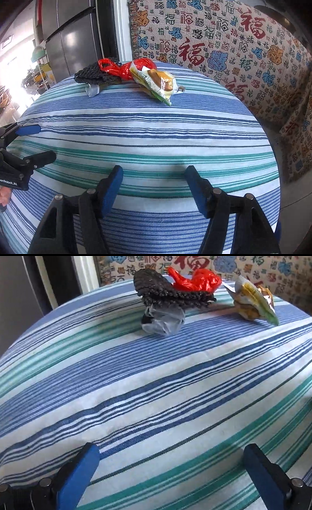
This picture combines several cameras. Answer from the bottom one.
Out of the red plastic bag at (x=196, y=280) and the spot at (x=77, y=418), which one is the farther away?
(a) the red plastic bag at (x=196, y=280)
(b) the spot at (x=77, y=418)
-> a
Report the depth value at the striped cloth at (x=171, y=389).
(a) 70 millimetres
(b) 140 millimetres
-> b
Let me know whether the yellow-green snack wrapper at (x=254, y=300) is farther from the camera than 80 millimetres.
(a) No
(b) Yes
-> b
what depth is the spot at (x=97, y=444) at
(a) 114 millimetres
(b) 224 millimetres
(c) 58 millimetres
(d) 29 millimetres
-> a
